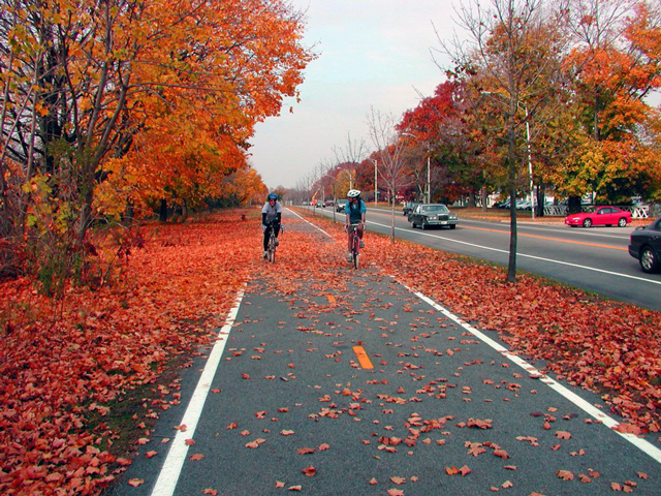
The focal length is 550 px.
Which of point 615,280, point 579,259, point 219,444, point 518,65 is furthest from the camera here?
point 579,259

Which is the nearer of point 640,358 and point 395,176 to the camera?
point 640,358

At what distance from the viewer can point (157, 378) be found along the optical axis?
587 cm

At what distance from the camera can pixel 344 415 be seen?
474 cm

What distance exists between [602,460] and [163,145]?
18.5 metres

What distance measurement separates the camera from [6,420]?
15.1 feet

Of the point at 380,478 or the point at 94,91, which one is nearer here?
the point at 380,478

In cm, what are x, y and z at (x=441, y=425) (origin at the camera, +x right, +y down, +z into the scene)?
(92, 146, 453)

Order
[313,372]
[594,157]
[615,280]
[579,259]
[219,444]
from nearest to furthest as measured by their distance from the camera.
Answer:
[219,444] < [313,372] < [615,280] < [579,259] < [594,157]

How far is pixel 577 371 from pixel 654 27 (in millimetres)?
47156

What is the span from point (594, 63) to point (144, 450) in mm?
49263

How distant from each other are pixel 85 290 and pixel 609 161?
45.4 meters

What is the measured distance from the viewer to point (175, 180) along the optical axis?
3191 centimetres

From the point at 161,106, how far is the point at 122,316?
16.9 feet

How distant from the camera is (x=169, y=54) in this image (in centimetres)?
1187

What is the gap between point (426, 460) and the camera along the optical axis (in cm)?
392

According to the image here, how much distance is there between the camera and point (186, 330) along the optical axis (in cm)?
801

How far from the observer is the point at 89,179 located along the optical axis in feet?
32.9

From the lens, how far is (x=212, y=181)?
1549 inches

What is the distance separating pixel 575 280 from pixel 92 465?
11832 millimetres

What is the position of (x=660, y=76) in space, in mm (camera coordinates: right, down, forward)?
(26180, -13561, 43531)

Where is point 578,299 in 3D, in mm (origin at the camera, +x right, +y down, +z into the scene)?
(4587, 944, 10133)

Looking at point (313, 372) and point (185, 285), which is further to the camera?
point (185, 285)
